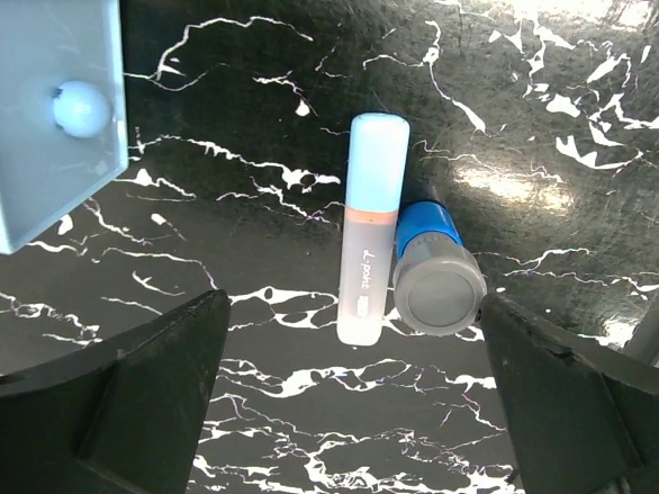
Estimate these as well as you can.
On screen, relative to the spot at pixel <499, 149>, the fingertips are lower.
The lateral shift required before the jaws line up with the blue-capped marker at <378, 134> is 0.8 cm to the right.
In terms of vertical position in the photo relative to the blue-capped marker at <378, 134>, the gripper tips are further down.
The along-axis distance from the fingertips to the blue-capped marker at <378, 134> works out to 6.5 cm.
